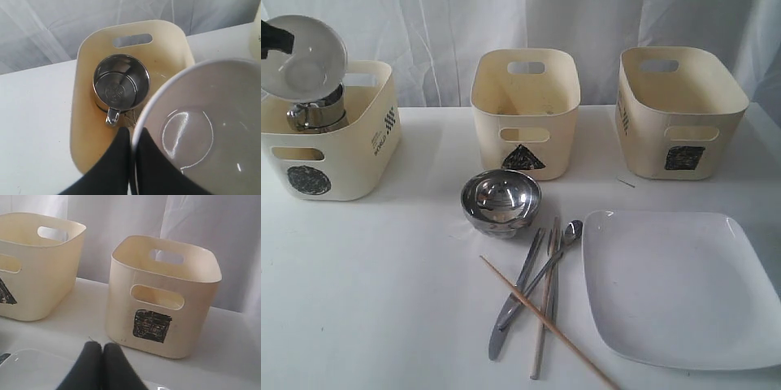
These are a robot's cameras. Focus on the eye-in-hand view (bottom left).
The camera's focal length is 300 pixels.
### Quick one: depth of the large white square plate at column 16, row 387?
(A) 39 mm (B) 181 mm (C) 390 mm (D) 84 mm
(C)

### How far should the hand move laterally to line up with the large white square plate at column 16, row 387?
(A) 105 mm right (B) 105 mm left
(B)

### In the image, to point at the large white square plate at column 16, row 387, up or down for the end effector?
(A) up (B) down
(B)

